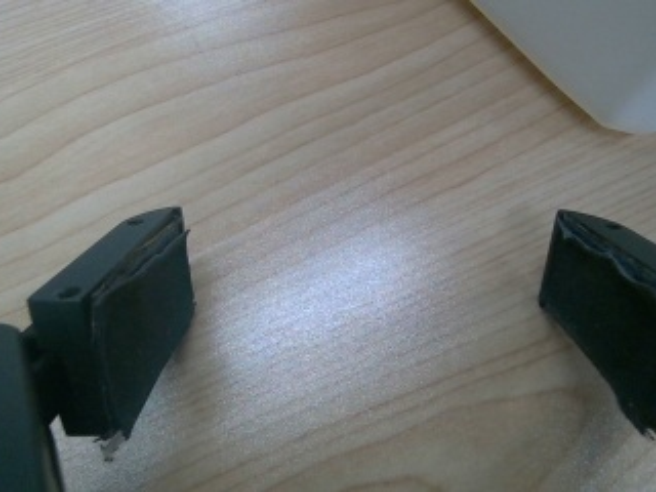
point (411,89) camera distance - 0.146 m
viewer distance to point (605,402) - 0.105 m
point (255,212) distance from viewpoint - 0.126 m
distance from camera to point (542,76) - 0.147 m
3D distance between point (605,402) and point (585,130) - 0.083 m
